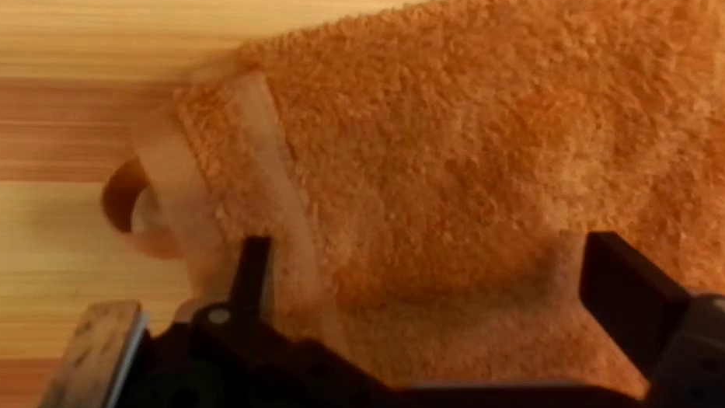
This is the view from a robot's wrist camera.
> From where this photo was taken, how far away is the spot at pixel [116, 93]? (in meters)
Its depth is about 0.166 m.
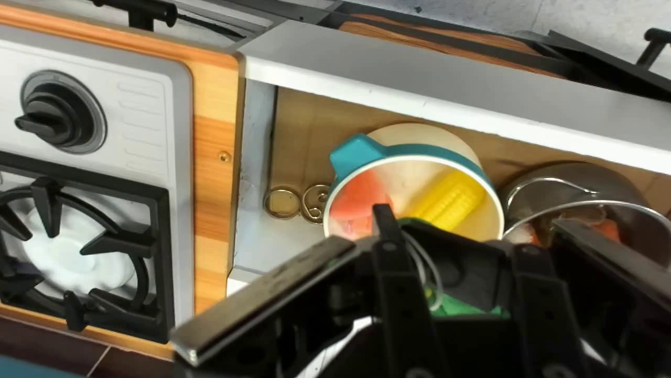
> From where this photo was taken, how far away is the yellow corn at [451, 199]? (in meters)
Its depth is about 0.294 m.
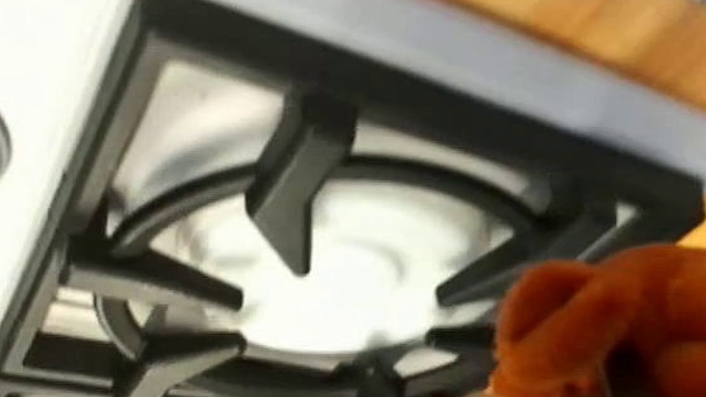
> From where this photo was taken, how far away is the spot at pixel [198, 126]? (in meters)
Its depth is about 0.197 m.
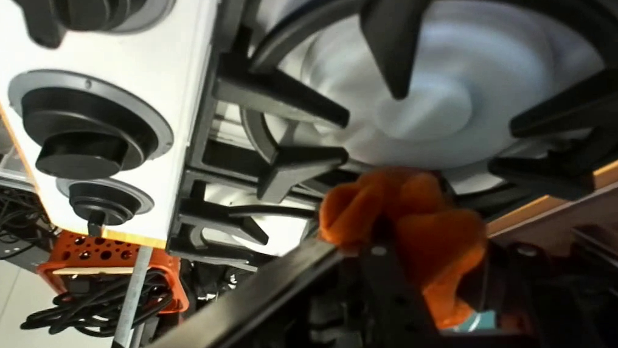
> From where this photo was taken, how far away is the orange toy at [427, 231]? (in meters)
Its depth is about 0.132 m.
